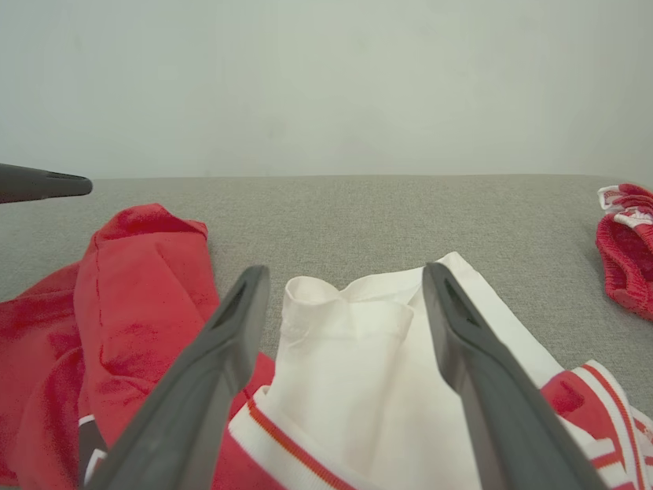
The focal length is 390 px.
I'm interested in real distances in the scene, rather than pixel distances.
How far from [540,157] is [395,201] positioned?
370mm

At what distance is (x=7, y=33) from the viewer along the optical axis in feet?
1.952

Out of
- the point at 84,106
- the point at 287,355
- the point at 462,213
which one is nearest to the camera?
the point at 287,355

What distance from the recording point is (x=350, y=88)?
0.589 metres

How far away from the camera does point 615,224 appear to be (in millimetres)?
265

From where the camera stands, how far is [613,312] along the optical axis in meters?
0.238

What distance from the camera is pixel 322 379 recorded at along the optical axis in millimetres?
150

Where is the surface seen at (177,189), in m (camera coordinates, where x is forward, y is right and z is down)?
(0.446, -0.164, -0.061)

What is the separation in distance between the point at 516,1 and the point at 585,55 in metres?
0.130

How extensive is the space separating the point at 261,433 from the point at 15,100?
0.753 metres

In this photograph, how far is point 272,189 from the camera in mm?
432

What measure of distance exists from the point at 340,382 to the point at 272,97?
0.543m

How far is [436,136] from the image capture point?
2.003ft

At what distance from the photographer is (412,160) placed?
24.88 inches

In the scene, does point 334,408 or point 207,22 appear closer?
point 334,408

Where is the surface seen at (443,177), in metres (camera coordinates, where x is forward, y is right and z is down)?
(0.447, 0.138, -0.080)

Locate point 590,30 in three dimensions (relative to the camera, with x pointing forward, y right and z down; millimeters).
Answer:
(516, 371, -304)

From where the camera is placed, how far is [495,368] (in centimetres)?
7.4

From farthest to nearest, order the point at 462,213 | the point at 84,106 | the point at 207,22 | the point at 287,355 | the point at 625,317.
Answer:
the point at 84,106 > the point at 207,22 > the point at 462,213 > the point at 625,317 > the point at 287,355

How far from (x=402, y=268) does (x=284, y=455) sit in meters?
0.184

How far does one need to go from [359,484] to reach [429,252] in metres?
0.210

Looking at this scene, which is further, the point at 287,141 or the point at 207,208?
the point at 287,141

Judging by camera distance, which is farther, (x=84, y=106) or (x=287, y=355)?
(x=84, y=106)
